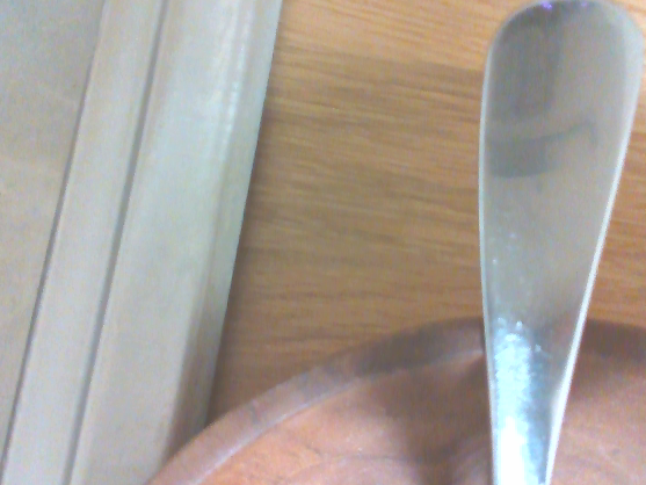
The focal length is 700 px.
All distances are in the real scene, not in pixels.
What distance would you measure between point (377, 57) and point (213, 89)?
41 mm

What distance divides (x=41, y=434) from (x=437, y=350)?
94 millimetres

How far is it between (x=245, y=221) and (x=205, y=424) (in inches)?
1.88

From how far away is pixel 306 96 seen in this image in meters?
0.171

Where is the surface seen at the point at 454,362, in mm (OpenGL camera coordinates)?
(23, -21, -123)

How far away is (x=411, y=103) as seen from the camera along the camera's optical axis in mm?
171

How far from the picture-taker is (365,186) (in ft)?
0.554

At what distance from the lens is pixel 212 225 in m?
0.164

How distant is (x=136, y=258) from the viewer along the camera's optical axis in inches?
6.42

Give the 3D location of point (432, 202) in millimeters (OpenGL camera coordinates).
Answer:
(26, 10, -169)

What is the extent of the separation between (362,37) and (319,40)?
0.42 inches

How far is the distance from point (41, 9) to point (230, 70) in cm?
4.9

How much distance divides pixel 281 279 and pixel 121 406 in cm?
4.5

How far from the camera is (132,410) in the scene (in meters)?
0.159

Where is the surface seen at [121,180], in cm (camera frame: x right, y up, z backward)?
(-4.8, 1.5, -16.6)

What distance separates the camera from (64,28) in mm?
171

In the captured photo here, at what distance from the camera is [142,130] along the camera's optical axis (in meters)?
0.168

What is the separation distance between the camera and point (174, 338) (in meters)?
0.161
